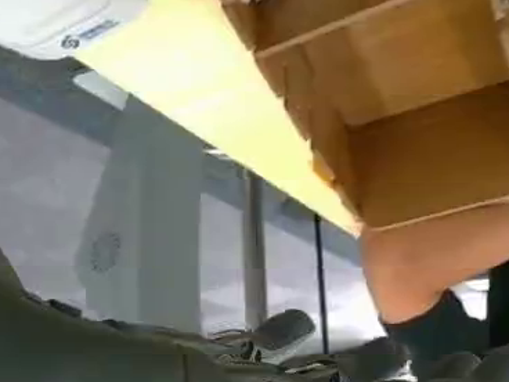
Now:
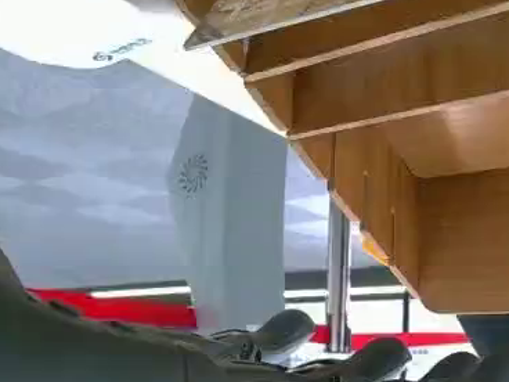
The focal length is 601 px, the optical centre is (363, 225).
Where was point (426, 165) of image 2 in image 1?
[356, 112]
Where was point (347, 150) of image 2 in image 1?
[296, 84]
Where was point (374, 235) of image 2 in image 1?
[322, 155]
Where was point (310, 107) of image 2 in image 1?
[270, 30]
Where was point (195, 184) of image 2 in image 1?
[107, 263]
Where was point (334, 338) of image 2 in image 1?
out of view
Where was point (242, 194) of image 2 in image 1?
[157, 268]
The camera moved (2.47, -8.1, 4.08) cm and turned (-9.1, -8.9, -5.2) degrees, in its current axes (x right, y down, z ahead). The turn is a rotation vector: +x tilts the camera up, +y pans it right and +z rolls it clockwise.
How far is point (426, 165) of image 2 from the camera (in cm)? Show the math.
In image 1: (356, 112)
Lens distortion: small
Without the rotation = (356, 112) rotated by (9.1, 8.9, 5.2) degrees = (467, 11)
Disparity in y = 11 - 165 = -154 px
Pixels from centre = 11 - 225 = -214 px
Depth = (focal length * move down - pixels from centre * move ahead) / disparity = (601 * (-8.1) - (-214) * 4.08) / (-154) = (-4868.1 - (-873.12)) / (-154) = -3994.98 / (-154) = 25.9 cm
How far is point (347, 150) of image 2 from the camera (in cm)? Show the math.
In image 1: (296, 84)
Lens distortion: small
Without the rotation = (296, 84) rotated by (9.1, 8.9, 5.2) degrees = (407, -22)
Disparity in y = -22 - 150 = -172 px
Pixels from centre = -22 - 225 = -247 px
Depth = (focal length * move down - pixels from centre * move ahead) / disparity = (601 * (-8.1) - (-247) * 4.08) / (-172) = (-4868.1 - (-1007.76)) / (-172) = -3860.34 / (-172) = 22.4 cm
